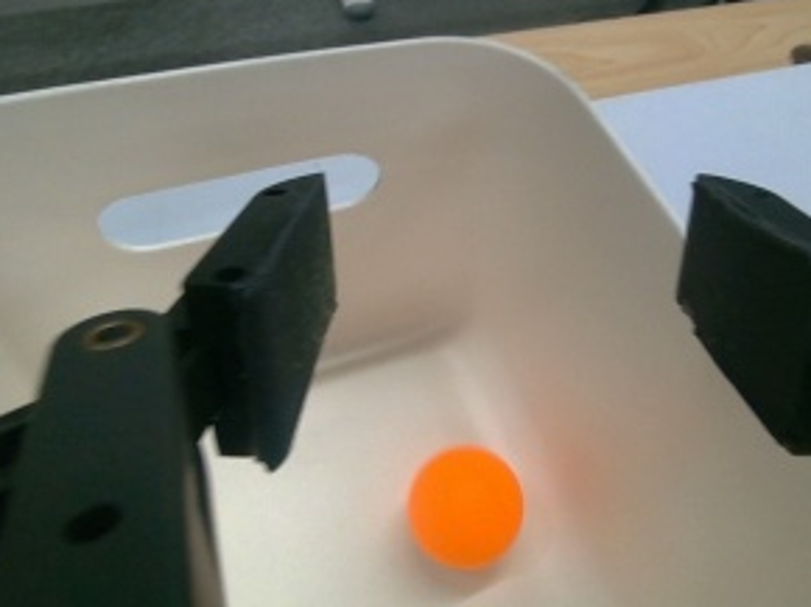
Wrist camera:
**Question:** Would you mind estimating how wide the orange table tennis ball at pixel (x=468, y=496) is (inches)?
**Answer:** I'd say 1.7 in.

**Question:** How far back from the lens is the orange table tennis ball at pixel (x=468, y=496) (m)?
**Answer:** I'd say 0.228 m.

